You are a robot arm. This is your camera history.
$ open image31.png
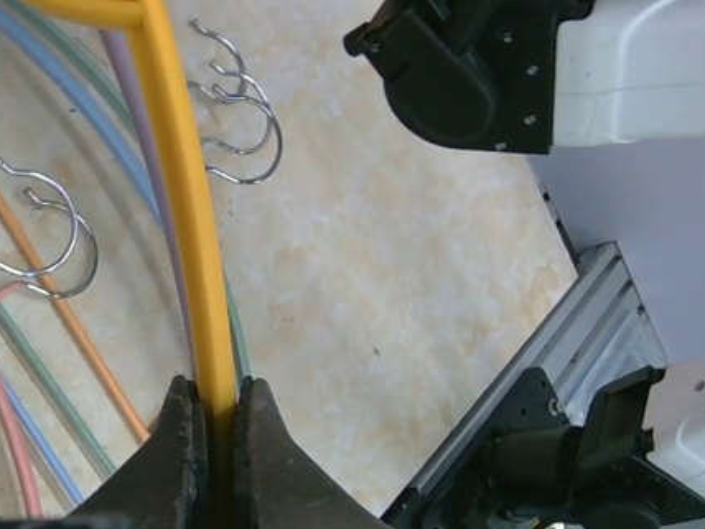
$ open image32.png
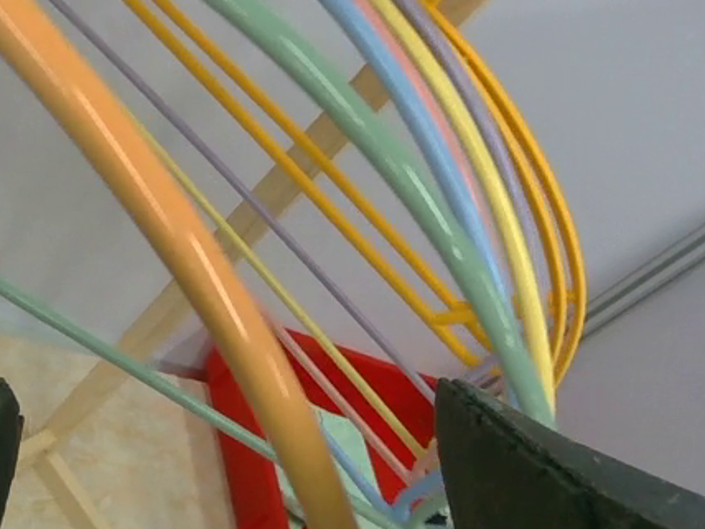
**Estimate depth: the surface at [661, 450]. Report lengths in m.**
0.913m.

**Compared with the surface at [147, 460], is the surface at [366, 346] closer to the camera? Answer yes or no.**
No.

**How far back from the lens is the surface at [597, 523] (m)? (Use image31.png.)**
0.461m.

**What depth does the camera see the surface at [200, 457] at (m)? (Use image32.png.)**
0.727m.

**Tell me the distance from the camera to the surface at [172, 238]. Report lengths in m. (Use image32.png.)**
0.099m.

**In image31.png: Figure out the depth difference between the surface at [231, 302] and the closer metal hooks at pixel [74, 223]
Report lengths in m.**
0.064m.

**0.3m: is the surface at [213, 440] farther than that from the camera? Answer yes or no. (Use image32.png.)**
Yes.

